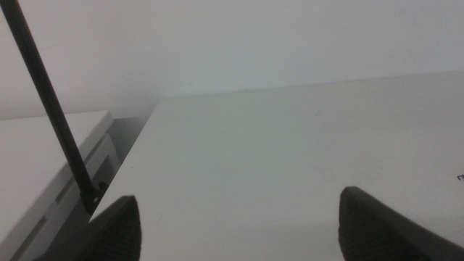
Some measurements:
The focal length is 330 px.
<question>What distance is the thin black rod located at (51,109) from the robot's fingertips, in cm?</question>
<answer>About 39.0 centimeters straight-line.</answer>
